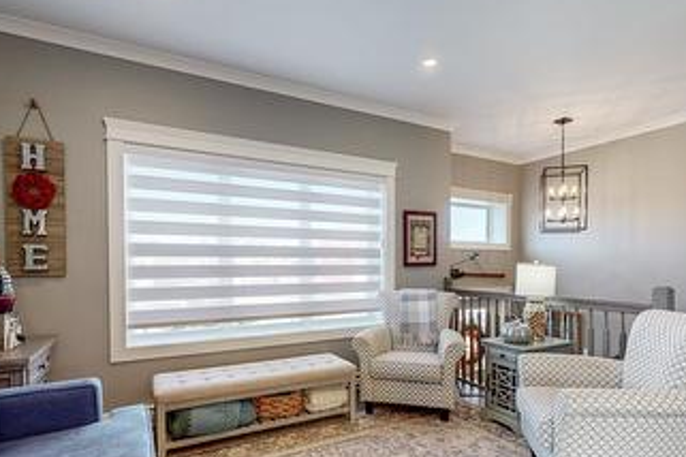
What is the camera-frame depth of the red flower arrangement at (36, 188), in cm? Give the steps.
Edge pixels: (10, 190), (58, 190)
Physical size across the view: about 30.2 cm
Size in pixels = 58 - 10 = 48 px
Focal length: about 430 px
Depth = focal length * physical size / size in pixels = 430 * 30.2 / 48 = 270.5 cm
